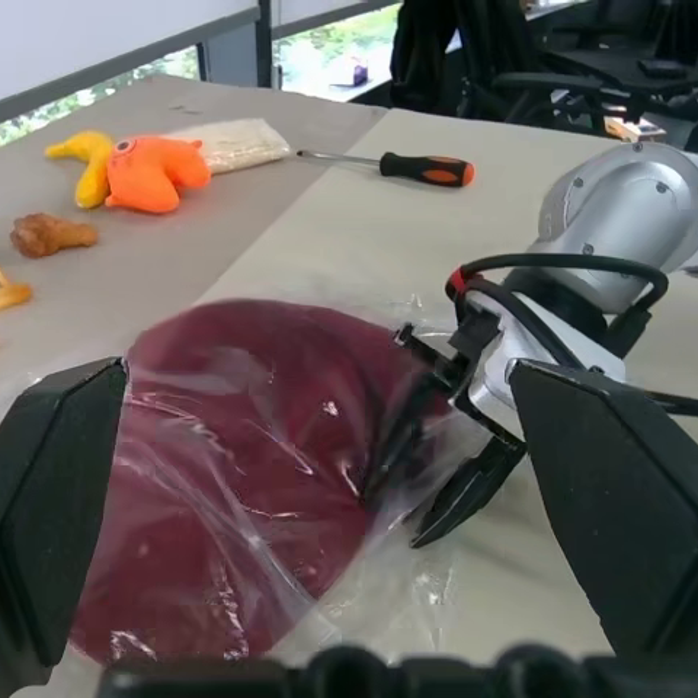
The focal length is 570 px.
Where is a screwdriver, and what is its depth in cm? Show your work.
Location: (435, 170)
Edge pixels: (298, 155), (473, 175)
Size in the image = sqrt((473 - 298)**2 + (175 - 155)**2) = 176 px
True size ~ 17.1 cm
Distance from the camera = focal length * true size / size in the image = 570 * 17.1 / 176 = 55.4 cm
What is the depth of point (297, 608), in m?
0.208
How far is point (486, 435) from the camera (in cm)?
28.2
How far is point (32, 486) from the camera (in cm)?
6.5
